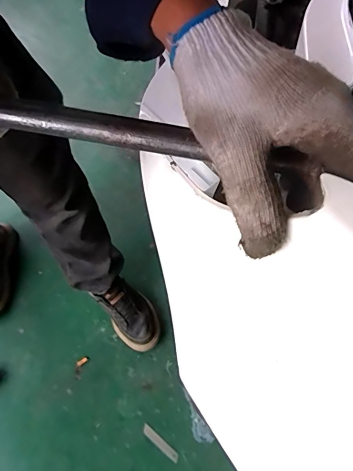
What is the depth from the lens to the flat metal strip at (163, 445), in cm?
88.7
